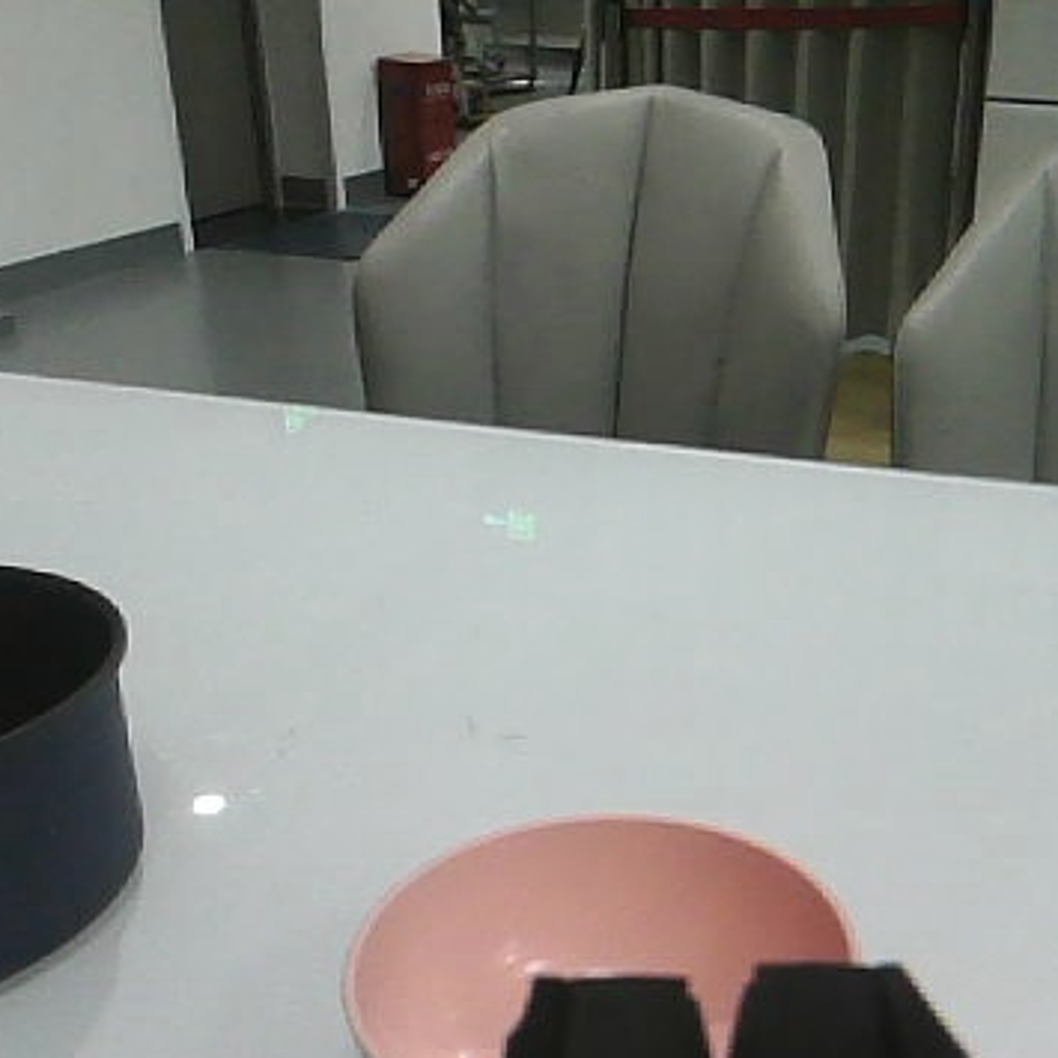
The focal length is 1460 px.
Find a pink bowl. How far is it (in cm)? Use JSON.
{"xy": [585, 895], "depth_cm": 43.8}
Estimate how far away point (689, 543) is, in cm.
81.2
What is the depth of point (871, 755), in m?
0.603
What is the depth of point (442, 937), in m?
0.411
